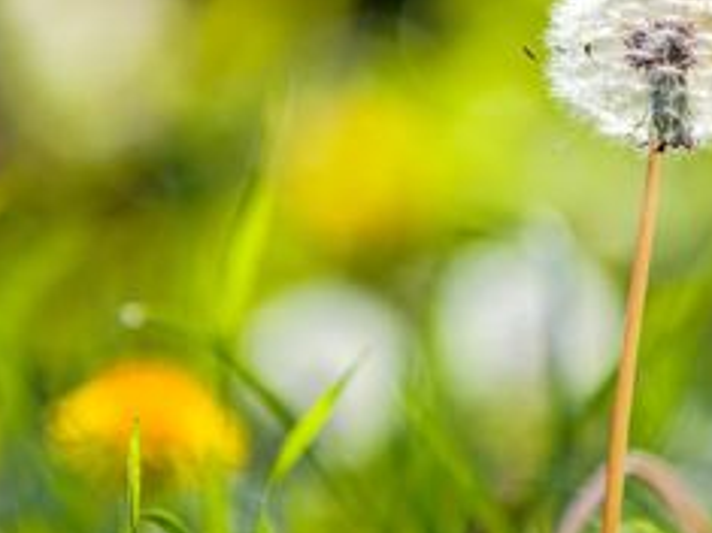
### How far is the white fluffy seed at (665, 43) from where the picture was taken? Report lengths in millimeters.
597 millimeters.

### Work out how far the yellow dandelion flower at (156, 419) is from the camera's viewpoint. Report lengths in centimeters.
81.9 centimeters.

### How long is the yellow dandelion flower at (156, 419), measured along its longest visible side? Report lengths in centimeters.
4.6 centimeters.

